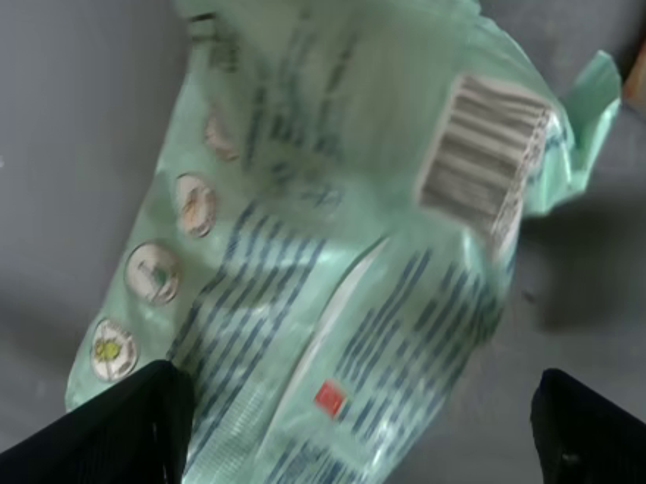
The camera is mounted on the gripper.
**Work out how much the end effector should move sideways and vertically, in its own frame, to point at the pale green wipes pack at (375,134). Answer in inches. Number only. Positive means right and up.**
[0.1, 2.0]

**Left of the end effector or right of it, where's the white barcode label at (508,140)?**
right

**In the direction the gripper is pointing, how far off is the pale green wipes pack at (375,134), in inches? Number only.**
0.2

